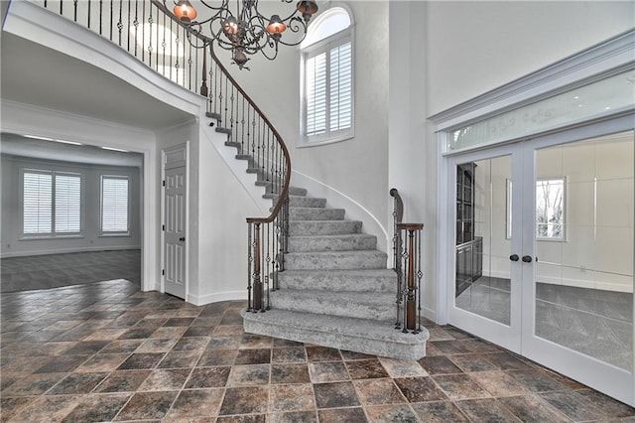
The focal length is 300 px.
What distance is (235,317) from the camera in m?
3.74

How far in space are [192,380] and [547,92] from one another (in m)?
3.62

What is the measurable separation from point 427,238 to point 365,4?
12.1 ft

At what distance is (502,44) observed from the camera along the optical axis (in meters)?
2.79

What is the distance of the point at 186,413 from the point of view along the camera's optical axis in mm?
1944

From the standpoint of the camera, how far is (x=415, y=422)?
73.7 inches

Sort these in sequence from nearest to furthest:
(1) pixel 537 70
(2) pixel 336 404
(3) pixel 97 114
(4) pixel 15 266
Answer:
(2) pixel 336 404, (1) pixel 537 70, (3) pixel 97 114, (4) pixel 15 266

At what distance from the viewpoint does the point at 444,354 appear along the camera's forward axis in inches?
108

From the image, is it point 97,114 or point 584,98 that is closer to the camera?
point 584,98

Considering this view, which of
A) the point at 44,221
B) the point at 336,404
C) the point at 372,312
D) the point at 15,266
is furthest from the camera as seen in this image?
the point at 44,221

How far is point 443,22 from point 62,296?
648 cm

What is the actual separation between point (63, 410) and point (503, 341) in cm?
359

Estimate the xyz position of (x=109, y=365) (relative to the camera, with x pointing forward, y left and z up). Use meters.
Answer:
(2.54, 1.76, -1.31)

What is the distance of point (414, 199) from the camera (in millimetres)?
3768

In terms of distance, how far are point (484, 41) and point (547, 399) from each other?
3124 millimetres

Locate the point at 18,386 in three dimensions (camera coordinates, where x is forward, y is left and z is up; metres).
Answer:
(2.23, 2.23, -1.30)

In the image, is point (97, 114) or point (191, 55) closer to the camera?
point (97, 114)

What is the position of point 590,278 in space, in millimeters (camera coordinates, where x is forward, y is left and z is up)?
(2338, -2134, -523)

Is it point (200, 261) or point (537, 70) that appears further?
point (200, 261)

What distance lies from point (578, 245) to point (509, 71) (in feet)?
5.32

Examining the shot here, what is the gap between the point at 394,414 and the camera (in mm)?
1942

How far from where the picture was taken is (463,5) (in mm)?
3176

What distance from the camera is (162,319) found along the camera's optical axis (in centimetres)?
368
